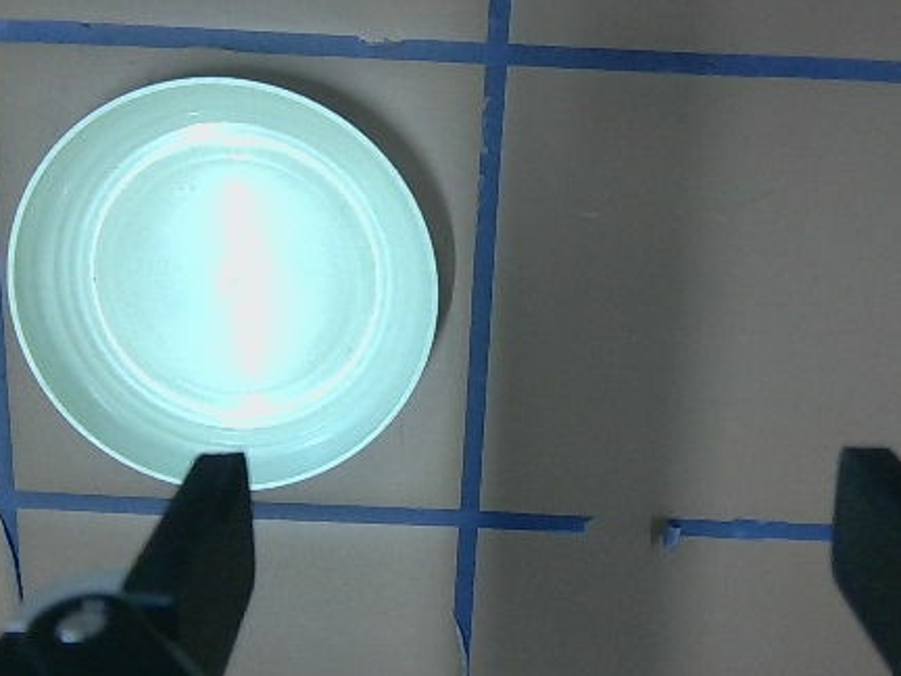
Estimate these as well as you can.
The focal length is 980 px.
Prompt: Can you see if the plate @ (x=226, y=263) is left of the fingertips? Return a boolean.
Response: true

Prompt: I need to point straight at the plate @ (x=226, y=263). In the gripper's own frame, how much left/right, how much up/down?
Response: 135 mm to the left, 36 mm down

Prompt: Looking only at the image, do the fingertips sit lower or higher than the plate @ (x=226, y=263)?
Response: lower

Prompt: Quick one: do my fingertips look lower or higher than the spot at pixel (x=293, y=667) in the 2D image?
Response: higher

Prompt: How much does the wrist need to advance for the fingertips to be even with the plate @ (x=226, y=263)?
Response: about 301 mm

